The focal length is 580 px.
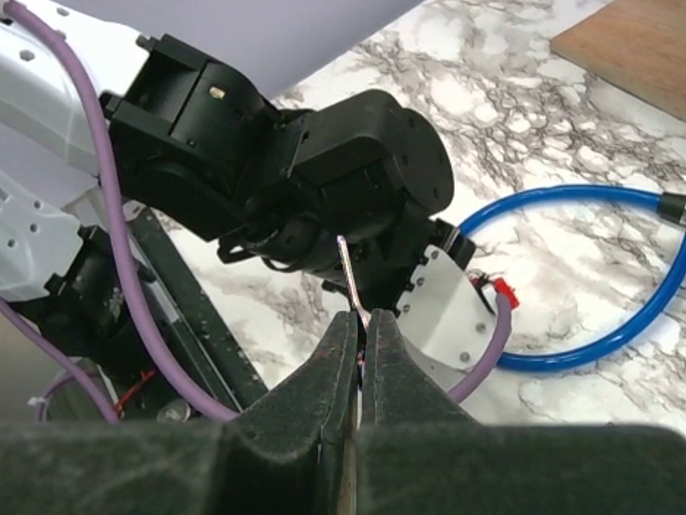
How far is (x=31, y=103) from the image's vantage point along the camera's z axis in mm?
276

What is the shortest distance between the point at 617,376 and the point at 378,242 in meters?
0.221

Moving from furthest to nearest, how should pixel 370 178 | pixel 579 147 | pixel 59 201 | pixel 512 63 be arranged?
pixel 59 201 → pixel 512 63 → pixel 579 147 → pixel 370 178

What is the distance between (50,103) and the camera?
273 millimetres

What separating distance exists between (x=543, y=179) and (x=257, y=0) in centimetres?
43.5

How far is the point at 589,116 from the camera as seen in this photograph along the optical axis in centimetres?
56.7

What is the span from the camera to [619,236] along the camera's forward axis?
473mm

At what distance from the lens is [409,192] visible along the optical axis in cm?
27.4

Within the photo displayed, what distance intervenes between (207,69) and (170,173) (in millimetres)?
54

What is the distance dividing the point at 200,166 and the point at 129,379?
1.048ft

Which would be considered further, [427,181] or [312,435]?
[427,181]

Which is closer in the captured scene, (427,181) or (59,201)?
(427,181)

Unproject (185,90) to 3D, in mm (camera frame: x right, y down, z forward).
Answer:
(-74, -79, 277)

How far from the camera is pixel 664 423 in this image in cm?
37.5

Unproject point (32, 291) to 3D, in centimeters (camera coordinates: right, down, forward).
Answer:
(-22.1, 2.4, 43.0)

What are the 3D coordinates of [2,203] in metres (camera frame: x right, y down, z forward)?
(-0.230, -0.037, 0.406)

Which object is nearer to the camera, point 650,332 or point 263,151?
point 263,151

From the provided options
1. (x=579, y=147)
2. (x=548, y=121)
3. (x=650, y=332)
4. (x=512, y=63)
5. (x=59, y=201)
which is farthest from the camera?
(x=59, y=201)

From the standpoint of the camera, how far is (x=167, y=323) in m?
0.569

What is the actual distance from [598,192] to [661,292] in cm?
11.7

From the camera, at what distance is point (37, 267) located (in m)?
0.423

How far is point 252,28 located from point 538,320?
530 millimetres

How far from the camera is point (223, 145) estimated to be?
0.915 feet
